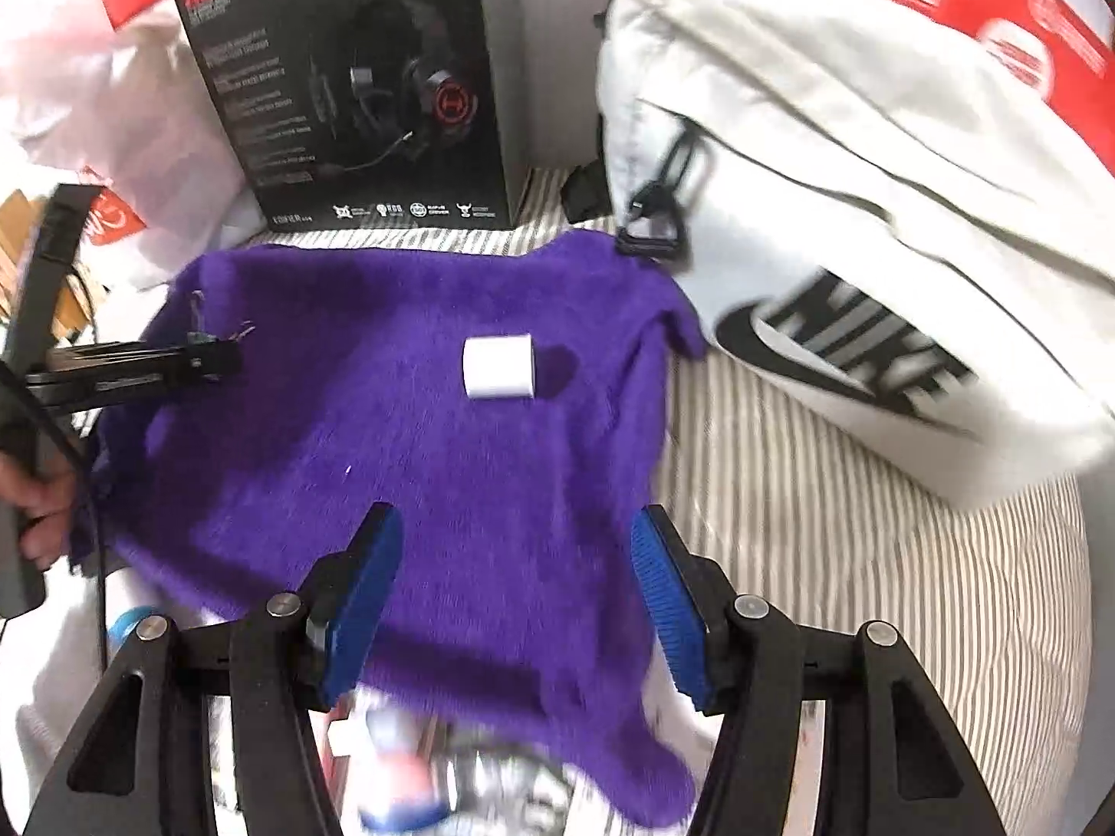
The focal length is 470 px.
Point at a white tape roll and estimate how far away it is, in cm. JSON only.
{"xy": [498, 367], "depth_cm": 21.4}
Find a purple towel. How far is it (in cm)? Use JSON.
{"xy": [370, 454], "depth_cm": 22.2}
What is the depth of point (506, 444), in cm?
21.8
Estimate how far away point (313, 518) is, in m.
0.206
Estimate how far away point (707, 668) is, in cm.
6.6
